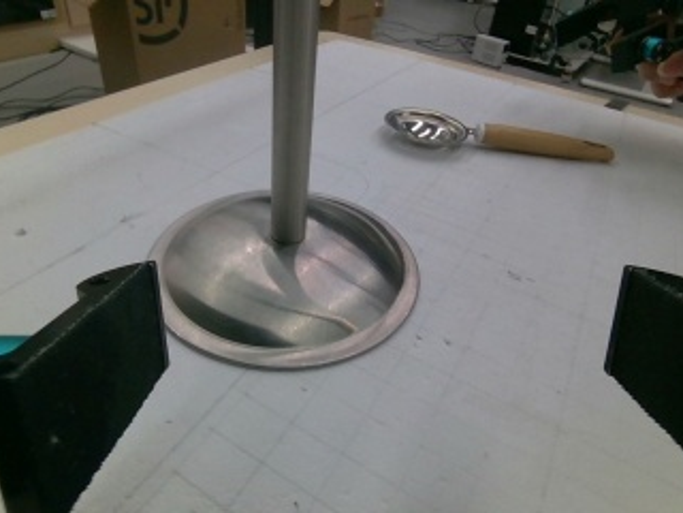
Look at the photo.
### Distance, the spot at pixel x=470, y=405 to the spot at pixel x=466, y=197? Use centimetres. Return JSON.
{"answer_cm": 18.0}

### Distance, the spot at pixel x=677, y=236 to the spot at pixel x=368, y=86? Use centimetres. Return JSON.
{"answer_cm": 32.5}

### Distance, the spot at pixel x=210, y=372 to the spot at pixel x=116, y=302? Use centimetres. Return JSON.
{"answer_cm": 12.8}

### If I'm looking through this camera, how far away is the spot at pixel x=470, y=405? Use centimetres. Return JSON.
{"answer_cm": 19.9}

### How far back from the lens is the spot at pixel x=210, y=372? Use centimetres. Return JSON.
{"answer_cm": 19.8}

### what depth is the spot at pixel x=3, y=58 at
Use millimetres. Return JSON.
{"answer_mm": 2139}

